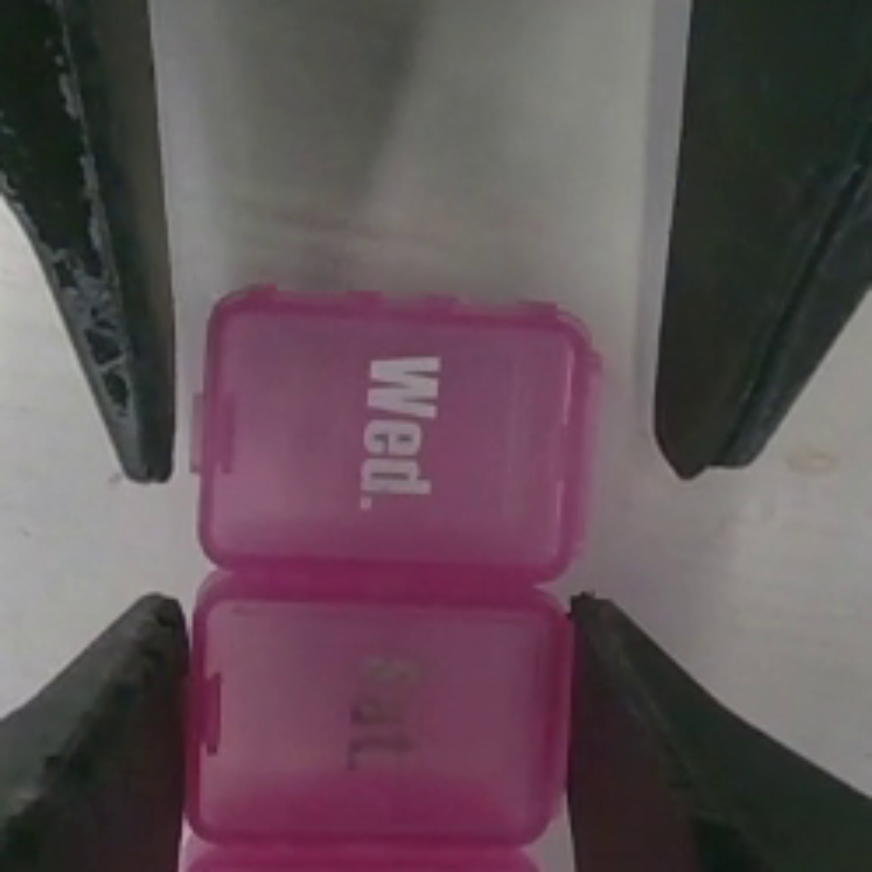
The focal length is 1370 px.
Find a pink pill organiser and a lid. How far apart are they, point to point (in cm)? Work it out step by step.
Pink pill organiser: pixel (355, 719), depth ≈ 13.9 cm
Lid: pixel (376, 432), depth ≈ 13.4 cm
Offset across the image ≈ 2.9 cm
Depth offset = 13.9 - 13.4 = 0.5 cm
Total distance = sqrt(offset across the image^2 + depth offset^2) = sqrt(2.9^2 + 0.5^2) = 2.9 cm
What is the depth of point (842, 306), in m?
0.127
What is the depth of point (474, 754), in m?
0.141
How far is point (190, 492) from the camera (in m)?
0.166
